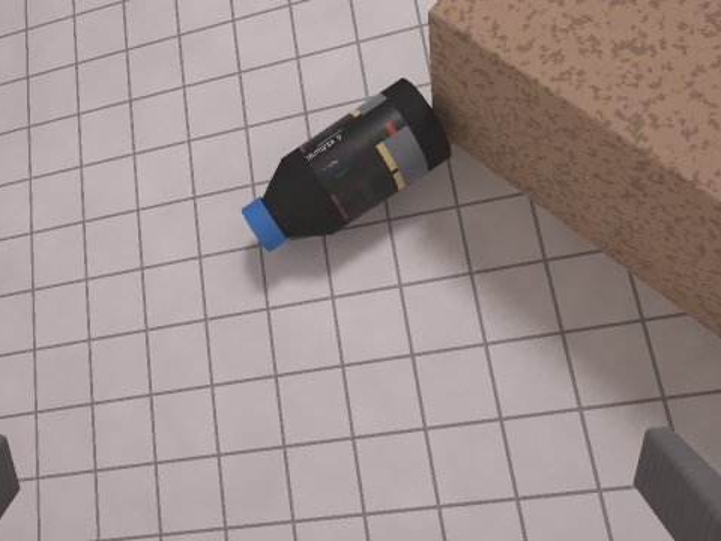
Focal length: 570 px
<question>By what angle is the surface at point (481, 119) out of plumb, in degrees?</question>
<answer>0 degrees</answer>
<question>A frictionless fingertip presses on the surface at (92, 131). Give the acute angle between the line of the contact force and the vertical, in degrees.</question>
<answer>0 degrees</answer>
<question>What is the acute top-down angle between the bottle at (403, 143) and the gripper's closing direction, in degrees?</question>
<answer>30 degrees</answer>
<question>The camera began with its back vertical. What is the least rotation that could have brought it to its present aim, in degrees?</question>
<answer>76 degrees</answer>
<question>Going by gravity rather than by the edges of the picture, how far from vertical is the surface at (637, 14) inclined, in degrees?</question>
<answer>90 degrees</answer>
